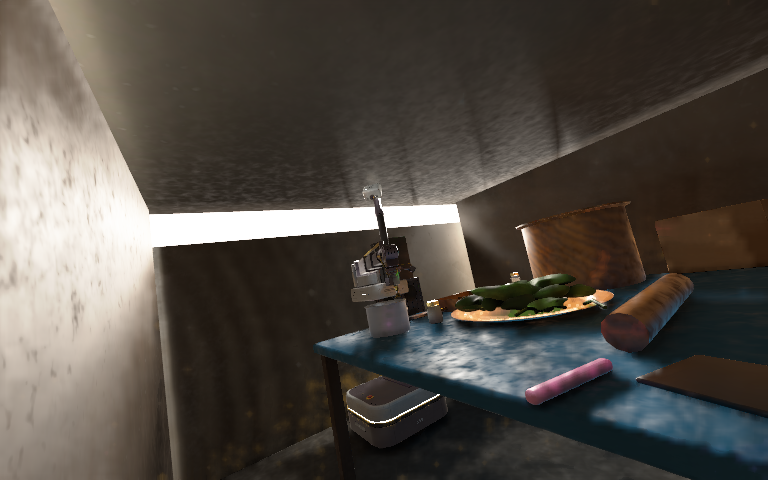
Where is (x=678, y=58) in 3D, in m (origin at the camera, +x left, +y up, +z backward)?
(-1.284, 0.791, -1.278)

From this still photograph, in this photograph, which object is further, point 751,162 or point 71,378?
point 751,162

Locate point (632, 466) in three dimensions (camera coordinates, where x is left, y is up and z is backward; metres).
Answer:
(-1.035, -0.943, -1.221)

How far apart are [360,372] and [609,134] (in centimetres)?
252.8

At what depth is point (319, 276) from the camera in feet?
7.43

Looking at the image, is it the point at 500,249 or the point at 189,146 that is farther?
the point at 500,249

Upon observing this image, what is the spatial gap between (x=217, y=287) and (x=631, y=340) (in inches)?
80.59

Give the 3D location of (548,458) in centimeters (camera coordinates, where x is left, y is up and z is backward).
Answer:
(-76.3, -101.4, -136.0)

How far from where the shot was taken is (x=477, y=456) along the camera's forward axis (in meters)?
1.47

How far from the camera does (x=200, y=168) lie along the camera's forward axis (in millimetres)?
1434

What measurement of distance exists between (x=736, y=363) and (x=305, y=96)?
4.022ft

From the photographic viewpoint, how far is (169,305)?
68.68 inches

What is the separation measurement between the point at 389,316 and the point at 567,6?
45.36 inches

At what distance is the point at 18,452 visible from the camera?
0.33 metres

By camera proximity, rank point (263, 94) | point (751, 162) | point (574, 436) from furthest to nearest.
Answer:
point (751, 162) → point (263, 94) → point (574, 436)

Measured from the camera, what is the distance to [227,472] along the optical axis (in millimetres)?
1725

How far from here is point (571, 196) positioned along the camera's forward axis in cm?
219.0

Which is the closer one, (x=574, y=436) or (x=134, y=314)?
(x=574, y=436)

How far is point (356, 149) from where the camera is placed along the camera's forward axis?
155.4 cm

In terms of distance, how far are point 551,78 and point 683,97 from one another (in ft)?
3.70

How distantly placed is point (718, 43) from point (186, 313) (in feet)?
9.65

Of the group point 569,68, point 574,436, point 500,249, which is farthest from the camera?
point 500,249

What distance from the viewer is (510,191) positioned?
8.517 feet
